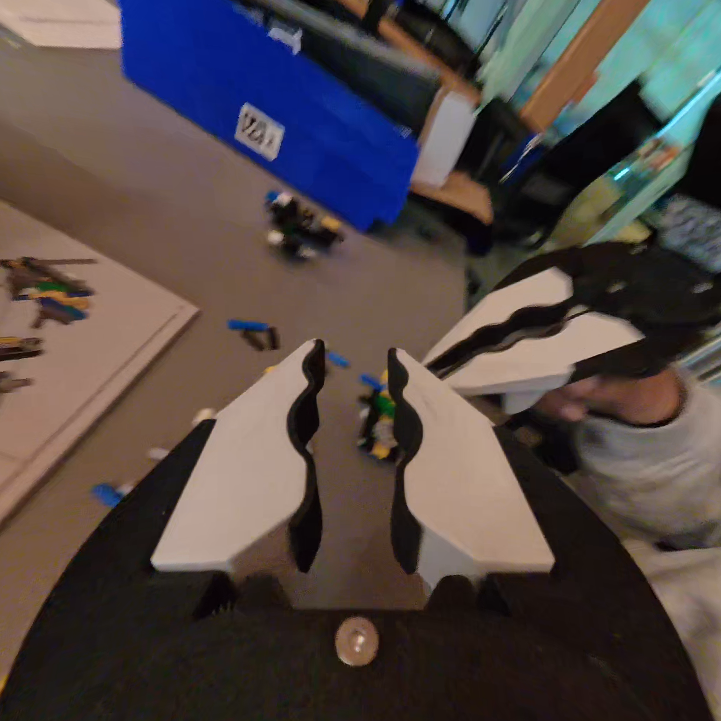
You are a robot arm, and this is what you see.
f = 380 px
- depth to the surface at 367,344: 11.8in
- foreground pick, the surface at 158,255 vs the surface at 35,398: the surface at 35,398
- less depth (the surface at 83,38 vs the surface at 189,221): the surface at 189,221
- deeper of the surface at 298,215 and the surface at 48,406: the surface at 298,215
